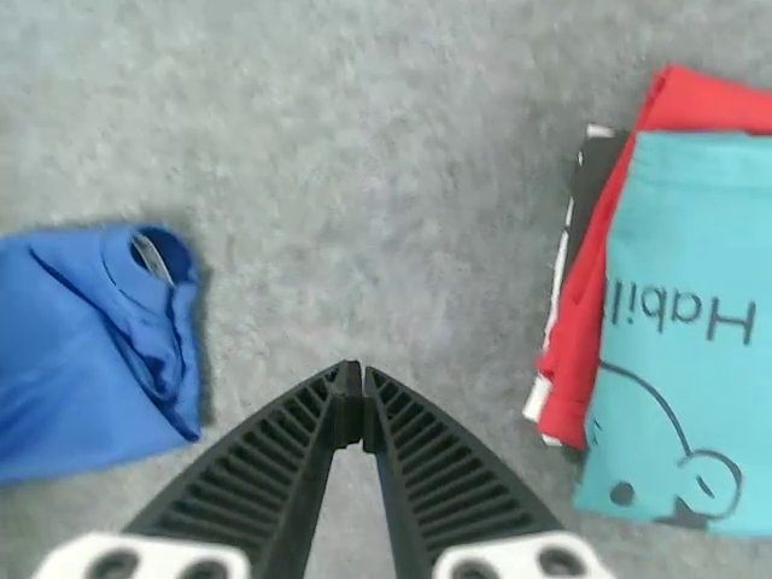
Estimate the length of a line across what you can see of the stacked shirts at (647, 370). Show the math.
Actual size ≈ 18.6 cm
Edge pixels: (647, 94), (647, 520)
Size in pixels = 520 − 94 = 426 px
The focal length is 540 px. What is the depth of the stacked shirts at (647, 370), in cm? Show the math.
Distance from the camera = focal length × actual size / size in pixels = 540 × 18.6 / 426 = 23.6 cm
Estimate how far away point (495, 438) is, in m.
0.289
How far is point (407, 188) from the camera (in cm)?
30.0
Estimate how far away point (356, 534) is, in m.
0.287
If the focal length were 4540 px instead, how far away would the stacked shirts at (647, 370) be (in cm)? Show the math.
Distance from the camera = focal length × actual size / size in pixels = 4540 × 18.6 / 426 = 198.2 cm
